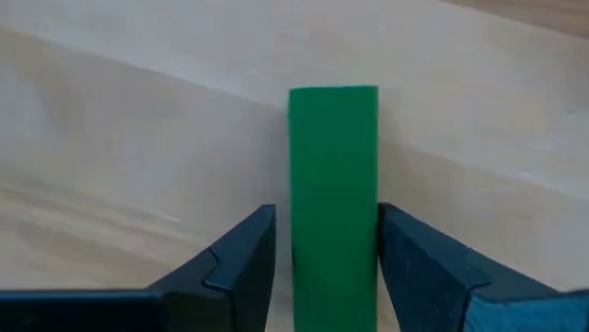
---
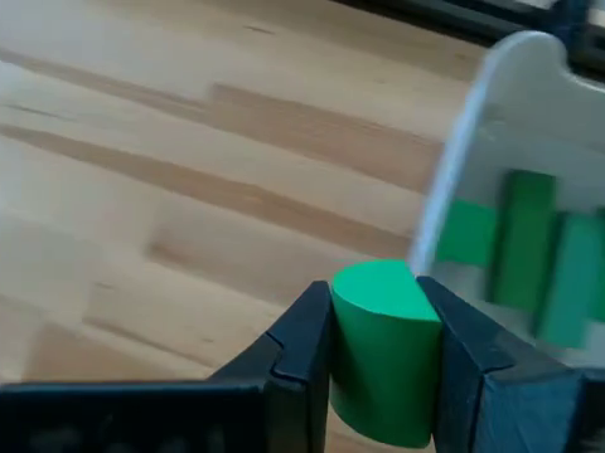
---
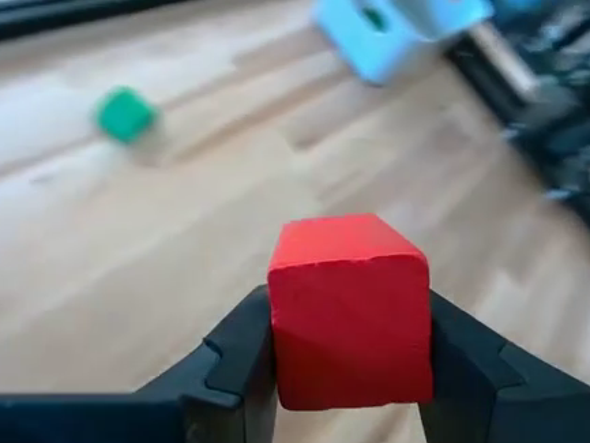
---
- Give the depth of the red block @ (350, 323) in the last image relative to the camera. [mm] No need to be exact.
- 80 mm
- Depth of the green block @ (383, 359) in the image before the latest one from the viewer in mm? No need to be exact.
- 80 mm
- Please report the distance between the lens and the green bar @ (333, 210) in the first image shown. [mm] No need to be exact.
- 94 mm
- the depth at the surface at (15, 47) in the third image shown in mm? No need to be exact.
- 329 mm
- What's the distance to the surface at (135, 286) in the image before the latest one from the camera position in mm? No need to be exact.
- 251 mm
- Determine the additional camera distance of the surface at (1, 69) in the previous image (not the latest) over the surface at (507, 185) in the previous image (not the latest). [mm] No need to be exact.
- 40 mm
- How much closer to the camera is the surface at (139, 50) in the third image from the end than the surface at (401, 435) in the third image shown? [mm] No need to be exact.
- 222 mm
